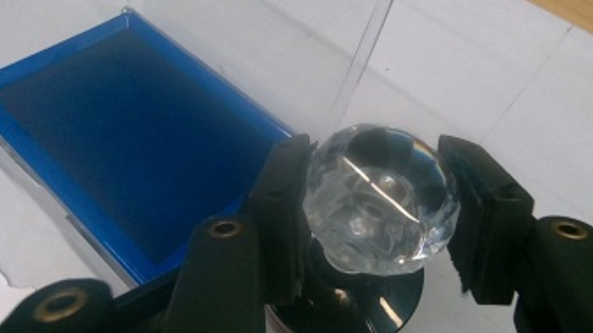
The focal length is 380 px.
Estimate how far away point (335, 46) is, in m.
0.232
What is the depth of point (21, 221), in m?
0.151
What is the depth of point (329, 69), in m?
0.220
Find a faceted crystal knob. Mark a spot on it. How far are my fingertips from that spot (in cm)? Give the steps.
Where the fingertips would meet: pixel (372, 178), depth ≈ 11.2 cm
Faceted crystal knob: pixel (380, 198), depth ≈ 8.0 cm
Ahead = object depth − fingertip depth = 8.0 − 11.2 = -3.2 cm
Right of the fingertips ≈ -0.1 cm
Down from the fingertips ≈ 0.2 cm
Straight-line distance = √(ahead² + right² + down²) = √((-3.2)² + (-0.1)² + 0.2²) = 3.2 cm
